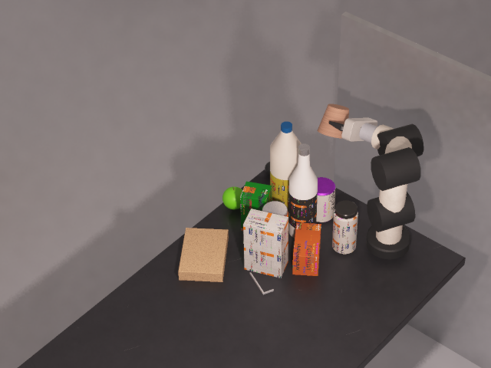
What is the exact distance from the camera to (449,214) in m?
3.509

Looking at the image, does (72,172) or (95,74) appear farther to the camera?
(95,74)

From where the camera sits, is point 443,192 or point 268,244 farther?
point 443,192

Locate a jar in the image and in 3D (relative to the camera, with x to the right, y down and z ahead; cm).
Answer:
(344, 227), at (26.1, 11.4, 305.1)

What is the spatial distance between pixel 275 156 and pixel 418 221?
74.0 cm

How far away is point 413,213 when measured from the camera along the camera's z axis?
3.038 metres

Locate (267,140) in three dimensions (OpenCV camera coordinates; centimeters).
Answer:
(8.8, -17.4, 467.4)

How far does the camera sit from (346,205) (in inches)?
120.26

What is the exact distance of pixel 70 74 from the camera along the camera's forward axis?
5.019 meters

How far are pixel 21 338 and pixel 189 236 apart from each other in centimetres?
107.0

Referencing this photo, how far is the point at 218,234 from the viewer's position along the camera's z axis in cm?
314.2

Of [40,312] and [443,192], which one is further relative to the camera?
[40,312]

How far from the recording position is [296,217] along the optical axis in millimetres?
3117

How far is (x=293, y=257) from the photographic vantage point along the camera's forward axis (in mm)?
3032

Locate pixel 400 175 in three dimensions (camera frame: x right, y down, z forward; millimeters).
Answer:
(388, -22, 2917)

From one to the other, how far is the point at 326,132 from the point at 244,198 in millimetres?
319

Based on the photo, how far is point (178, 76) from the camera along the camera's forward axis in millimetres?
4998

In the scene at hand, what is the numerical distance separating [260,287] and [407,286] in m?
0.385
